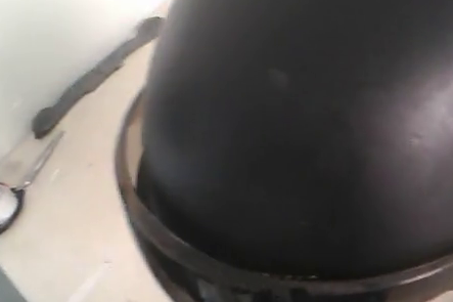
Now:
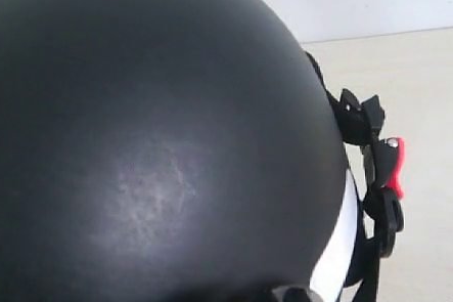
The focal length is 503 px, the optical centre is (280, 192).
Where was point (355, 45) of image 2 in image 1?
out of view
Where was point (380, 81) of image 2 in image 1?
out of view
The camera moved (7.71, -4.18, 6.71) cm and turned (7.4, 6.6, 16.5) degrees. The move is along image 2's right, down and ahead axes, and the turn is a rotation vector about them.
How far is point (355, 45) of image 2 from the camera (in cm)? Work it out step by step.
In image 1: out of view, so can't triangulate
Depth by eye ≈ 65.3 cm
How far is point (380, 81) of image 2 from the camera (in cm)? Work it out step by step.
In image 1: out of view, so can't triangulate
Depth by eye ≈ 59.9 cm
